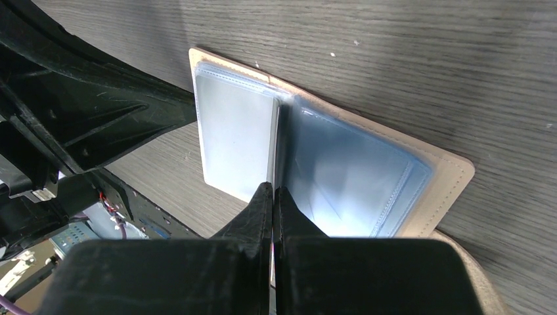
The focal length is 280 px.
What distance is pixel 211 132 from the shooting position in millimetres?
189

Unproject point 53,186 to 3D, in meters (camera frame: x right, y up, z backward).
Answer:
(-0.123, -0.015, -0.153)

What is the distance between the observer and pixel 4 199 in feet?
1.229

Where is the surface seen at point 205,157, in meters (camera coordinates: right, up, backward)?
(-0.055, 0.001, -0.207)

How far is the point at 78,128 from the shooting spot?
15.7 centimetres

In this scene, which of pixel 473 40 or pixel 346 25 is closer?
pixel 473 40

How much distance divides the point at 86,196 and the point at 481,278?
1.707 ft

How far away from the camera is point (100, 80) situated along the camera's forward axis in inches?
5.62

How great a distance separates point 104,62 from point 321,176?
13.4 centimetres

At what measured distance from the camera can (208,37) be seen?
0.162m

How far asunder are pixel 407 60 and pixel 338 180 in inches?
2.63

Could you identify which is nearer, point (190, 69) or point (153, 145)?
point (190, 69)

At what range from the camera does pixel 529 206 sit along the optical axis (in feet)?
0.346

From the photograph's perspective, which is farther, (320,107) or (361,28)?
(320,107)

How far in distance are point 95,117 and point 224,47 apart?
8.4 centimetres

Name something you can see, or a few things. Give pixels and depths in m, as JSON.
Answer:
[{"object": "holder", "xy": [450, 177], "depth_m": 0.117}]

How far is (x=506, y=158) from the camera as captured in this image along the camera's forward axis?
4.02 inches

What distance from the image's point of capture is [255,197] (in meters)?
0.120
